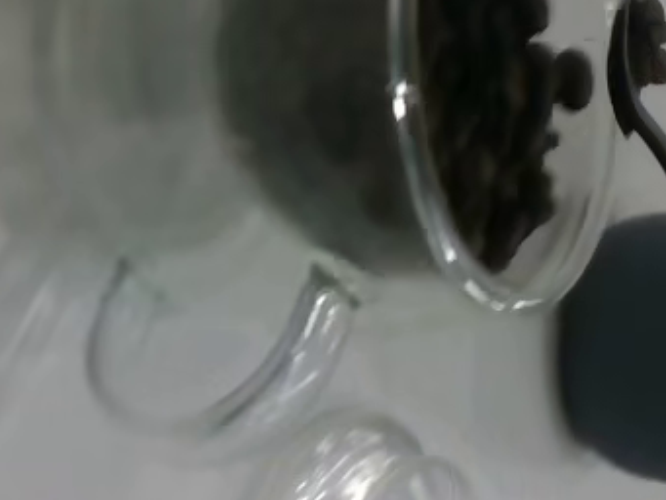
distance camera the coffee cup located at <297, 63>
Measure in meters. about 0.19 m
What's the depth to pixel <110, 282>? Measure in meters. about 0.23 m
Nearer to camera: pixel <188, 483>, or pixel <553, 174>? pixel <553, 174>
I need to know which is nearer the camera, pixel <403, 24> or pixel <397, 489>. pixel <403, 24>
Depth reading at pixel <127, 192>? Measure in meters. about 0.23 m
